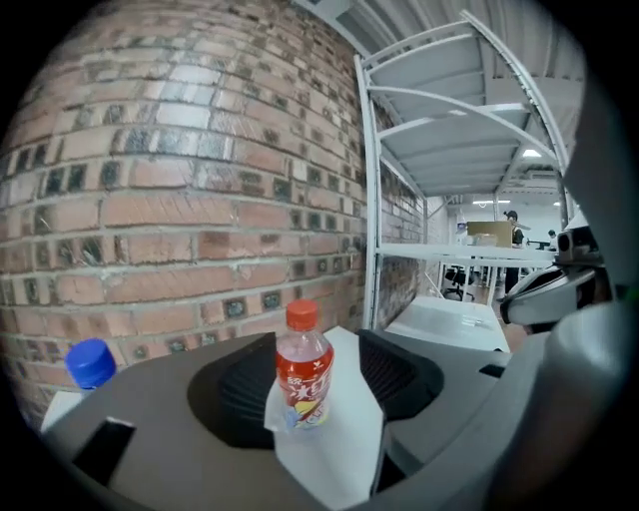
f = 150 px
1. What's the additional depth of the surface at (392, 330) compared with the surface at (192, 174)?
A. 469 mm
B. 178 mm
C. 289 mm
A
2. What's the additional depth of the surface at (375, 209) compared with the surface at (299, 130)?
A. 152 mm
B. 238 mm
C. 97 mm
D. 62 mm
A
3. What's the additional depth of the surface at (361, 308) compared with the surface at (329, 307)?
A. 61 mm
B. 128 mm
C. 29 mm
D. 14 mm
B
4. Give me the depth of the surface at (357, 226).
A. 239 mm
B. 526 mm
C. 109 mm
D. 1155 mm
B
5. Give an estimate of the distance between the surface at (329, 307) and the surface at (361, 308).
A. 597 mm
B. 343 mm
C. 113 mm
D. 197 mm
D
